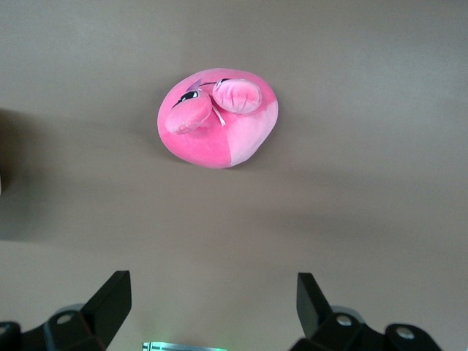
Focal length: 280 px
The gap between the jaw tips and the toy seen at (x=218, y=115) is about 0.226 m.
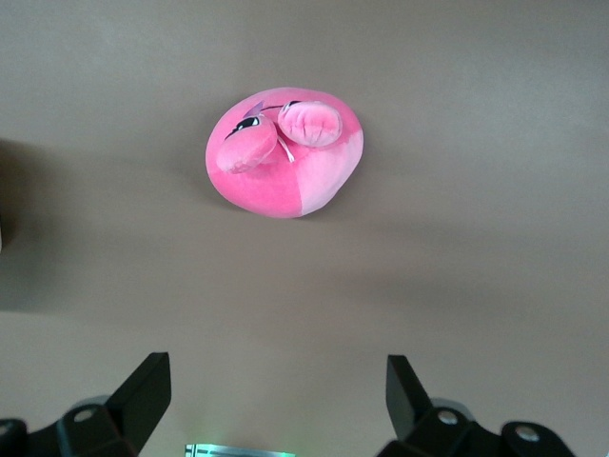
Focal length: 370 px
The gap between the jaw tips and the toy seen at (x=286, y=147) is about 0.226 m.
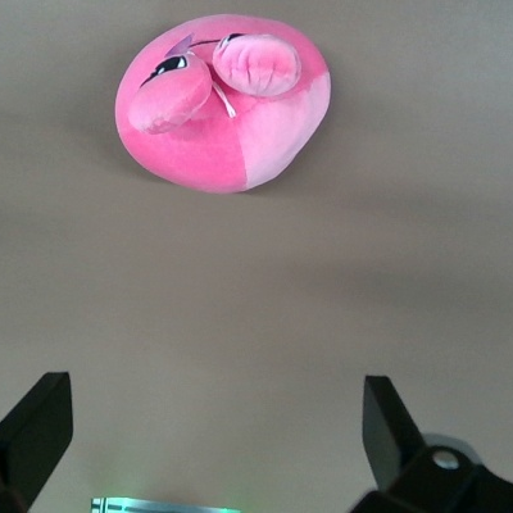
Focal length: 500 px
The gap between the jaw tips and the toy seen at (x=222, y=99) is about 0.220 m.
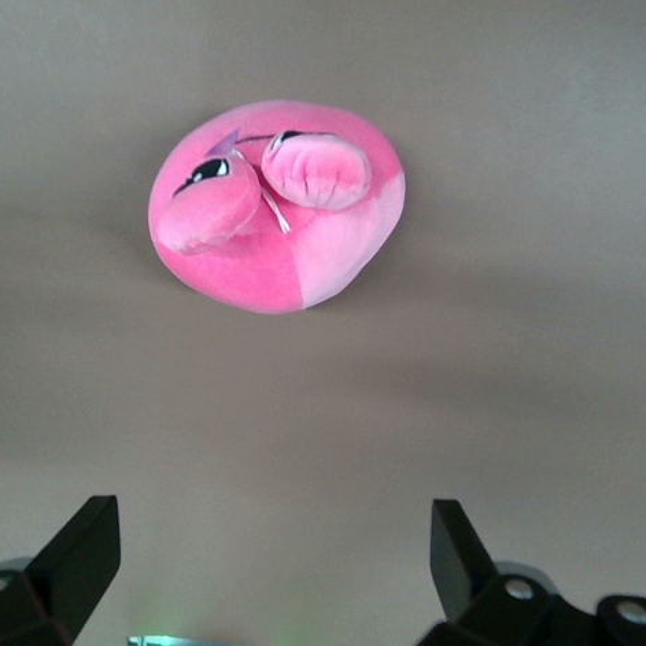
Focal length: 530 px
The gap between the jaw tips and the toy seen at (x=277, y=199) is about 0.184 m.
